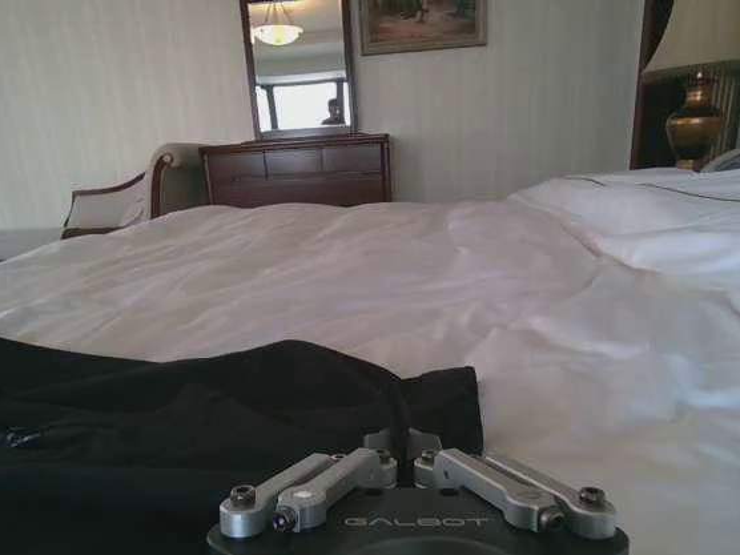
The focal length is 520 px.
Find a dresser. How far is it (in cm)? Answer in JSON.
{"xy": [336, 169], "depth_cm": 313.0}
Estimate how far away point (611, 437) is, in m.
0.322
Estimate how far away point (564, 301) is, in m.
0.518
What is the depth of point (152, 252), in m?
1.008
